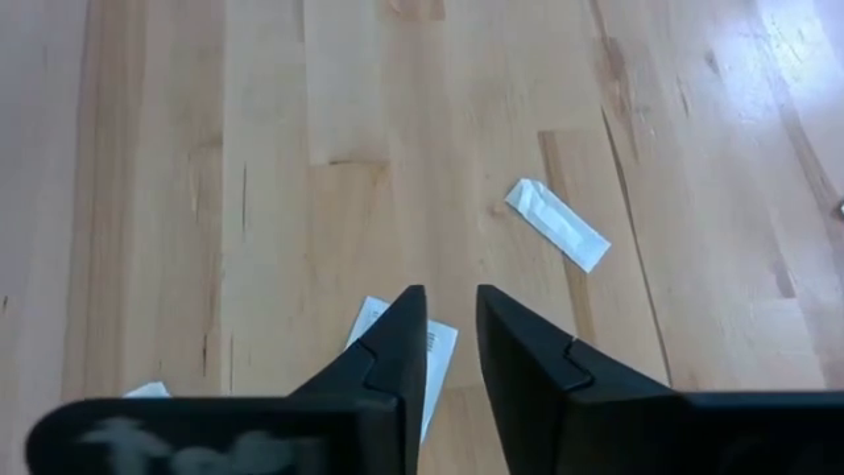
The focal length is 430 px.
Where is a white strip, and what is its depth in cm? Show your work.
Pixel: (532, 198)
Edge pixels: (516, 186), (599, 259)
Apparent size = √((599 − 516)² + (259 − 186)²) = 111 px
Physical size ≈ 6.0 cm
Distance = focal length × physical size / apparent size = 430 × 6.0 / 111 = 23.2 cm
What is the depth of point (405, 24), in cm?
26.4
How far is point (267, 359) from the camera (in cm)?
20.5
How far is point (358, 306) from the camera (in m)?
0.21
